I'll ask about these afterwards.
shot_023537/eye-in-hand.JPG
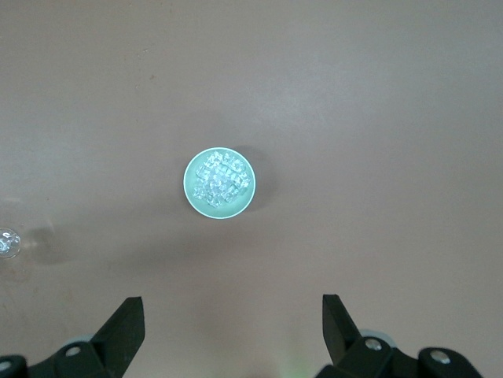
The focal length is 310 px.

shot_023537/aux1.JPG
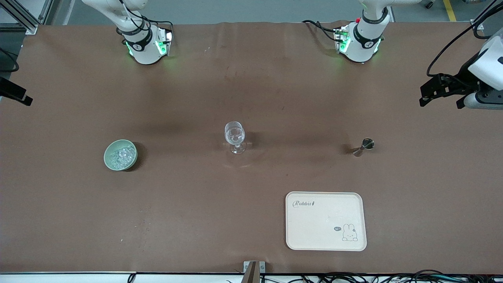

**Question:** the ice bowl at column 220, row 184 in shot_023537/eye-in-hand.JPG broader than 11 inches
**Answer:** no

